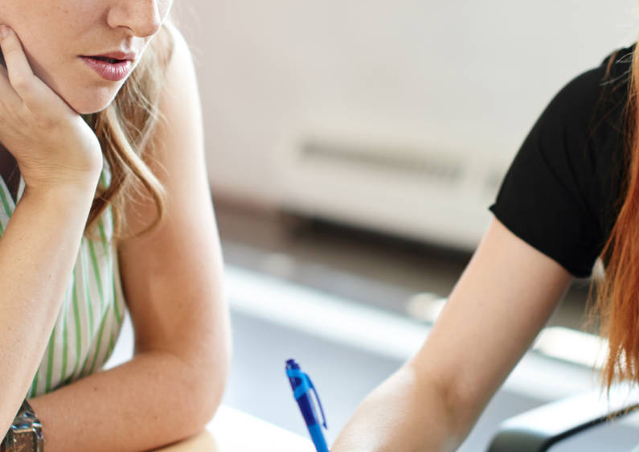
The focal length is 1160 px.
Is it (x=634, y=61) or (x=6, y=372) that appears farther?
(x=634, y=61)

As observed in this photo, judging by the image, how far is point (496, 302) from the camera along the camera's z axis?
1297 mm

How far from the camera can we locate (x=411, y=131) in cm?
386

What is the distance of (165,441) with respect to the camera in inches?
46.0

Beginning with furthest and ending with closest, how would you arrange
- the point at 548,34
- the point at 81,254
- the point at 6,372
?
the point at 548,34
the point at 81,254
the point at 6,372

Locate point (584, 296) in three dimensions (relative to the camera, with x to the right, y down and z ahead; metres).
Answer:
(0.81, 0.21, 3.52)

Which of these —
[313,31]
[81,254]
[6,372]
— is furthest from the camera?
[313,31]

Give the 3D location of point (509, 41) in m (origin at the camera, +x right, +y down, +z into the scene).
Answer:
(0.57, -0.55, 3.46)

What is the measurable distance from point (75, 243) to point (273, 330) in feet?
7.94

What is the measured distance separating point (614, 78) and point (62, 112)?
0.64 m

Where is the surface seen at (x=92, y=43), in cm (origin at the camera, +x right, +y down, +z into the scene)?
(-21, -17, 105)

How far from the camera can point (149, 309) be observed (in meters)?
1.30

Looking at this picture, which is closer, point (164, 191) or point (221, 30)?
point (164, 191)

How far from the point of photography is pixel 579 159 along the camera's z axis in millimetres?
1334

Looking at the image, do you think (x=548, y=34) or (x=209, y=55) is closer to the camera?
(x=548, y=34)

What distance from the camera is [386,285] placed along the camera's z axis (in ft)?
12.3

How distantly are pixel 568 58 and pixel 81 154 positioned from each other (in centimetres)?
242

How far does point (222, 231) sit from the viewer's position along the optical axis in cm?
451

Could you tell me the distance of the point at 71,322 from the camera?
123cm

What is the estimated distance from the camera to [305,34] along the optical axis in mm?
4195

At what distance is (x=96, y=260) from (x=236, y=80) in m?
3.31

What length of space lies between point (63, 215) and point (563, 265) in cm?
57

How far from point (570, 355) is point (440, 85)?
1.06 m
